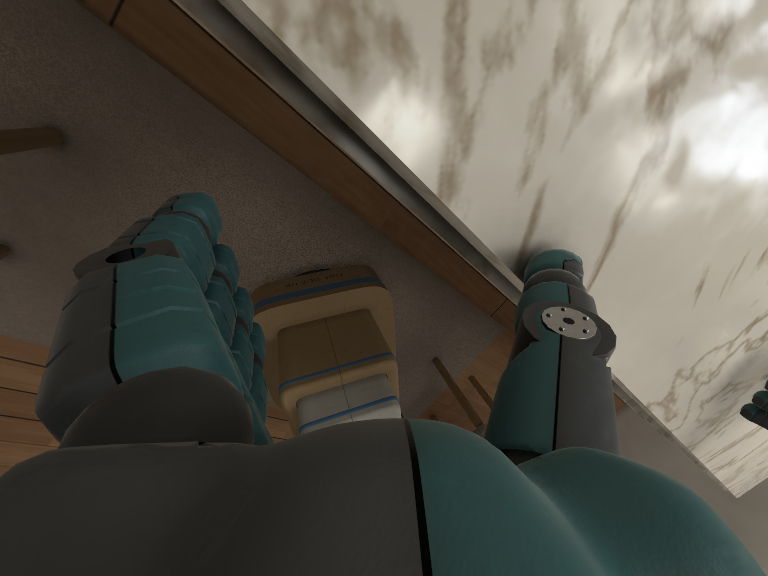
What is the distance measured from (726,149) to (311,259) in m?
1.038

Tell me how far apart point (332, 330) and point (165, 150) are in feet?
2.260

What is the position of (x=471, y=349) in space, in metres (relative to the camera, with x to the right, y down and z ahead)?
(0.500, 0.351, 1.679)

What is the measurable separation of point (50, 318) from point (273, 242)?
0.714 m

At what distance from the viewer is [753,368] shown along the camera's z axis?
44.7 cm

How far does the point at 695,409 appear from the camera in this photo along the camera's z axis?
455 mm

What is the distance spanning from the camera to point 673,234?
0.694 ft

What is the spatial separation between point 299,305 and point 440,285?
0.681 m

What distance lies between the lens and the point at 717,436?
1.996ft

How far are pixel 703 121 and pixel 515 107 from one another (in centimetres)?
13.1

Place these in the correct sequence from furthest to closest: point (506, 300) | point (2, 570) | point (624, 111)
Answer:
point (506, 300), point (624, 111), point (2, 570)

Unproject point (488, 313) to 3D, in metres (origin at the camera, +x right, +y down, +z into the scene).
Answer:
(0.563, 0.137, 1.582)

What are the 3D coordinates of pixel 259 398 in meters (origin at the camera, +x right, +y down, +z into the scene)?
(-0.064, 0.057, 0.151)

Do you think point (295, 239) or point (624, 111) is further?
point (295, 239)

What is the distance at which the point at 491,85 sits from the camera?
0.120 meters

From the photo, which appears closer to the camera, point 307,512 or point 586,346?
point 307,512

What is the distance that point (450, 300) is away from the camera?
1.436 m

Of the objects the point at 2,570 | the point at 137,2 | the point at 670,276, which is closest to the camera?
the point at 2,570

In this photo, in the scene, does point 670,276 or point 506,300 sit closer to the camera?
point 670,276

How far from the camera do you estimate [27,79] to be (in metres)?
0.669

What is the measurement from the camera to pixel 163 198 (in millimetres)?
861

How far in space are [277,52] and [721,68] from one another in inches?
8.73

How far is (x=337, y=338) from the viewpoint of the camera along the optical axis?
0.914 metres
